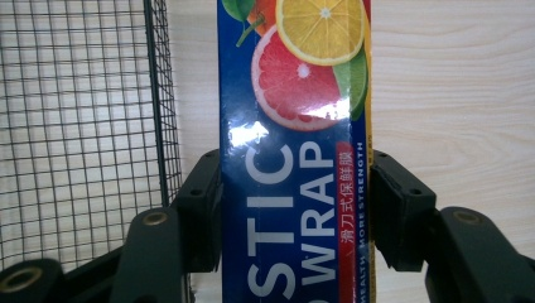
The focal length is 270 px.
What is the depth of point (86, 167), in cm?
23.3
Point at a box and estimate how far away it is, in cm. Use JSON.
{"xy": [295, 59], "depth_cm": 8.4}
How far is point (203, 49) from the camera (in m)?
0.245
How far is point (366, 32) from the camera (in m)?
0.083
